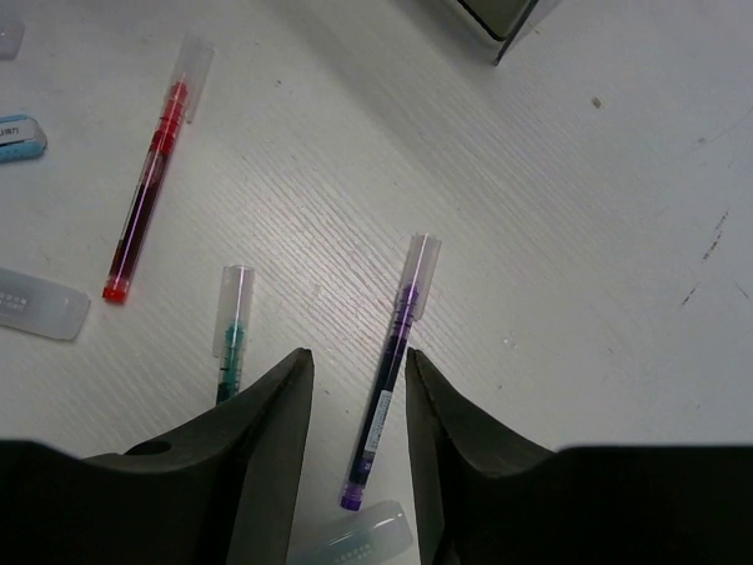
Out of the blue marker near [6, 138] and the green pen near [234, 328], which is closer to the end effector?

The green pen

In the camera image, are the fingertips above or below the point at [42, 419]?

Above

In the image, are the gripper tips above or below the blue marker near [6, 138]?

Below

